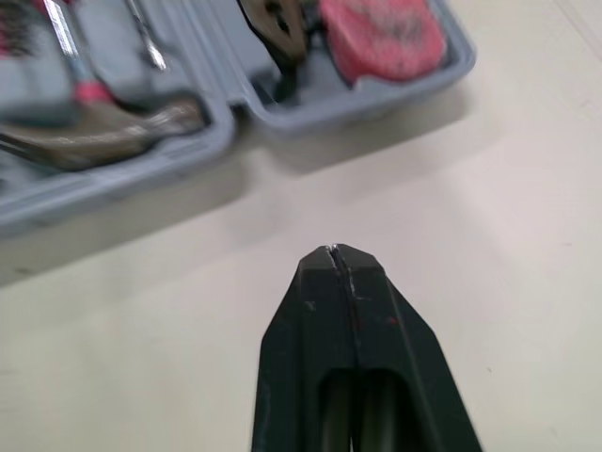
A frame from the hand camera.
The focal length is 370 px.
Seen from the camera, the point at (272, 146) lies at a depth of 16 cm.
The distance separating the point at (237, 122) and the point at (272, 146) is roughly 2 cm.
By my estimate, the point at (237, 122) is 16 cm from the camera.
